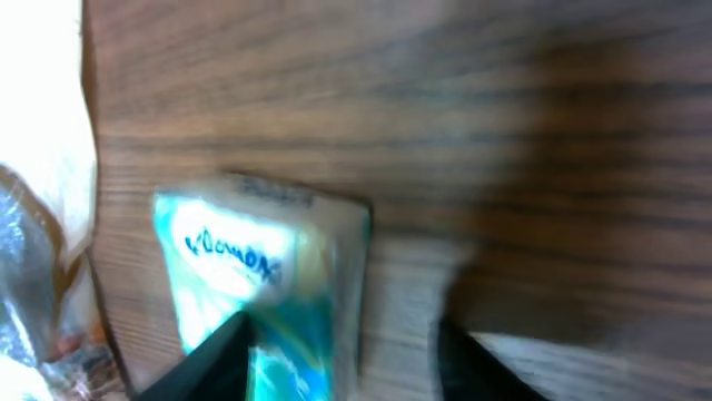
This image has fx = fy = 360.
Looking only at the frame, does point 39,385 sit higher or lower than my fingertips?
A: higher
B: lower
B: lower
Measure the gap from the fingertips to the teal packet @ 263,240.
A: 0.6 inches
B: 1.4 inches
B: 1.4 inches
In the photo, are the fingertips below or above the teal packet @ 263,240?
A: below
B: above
A: below
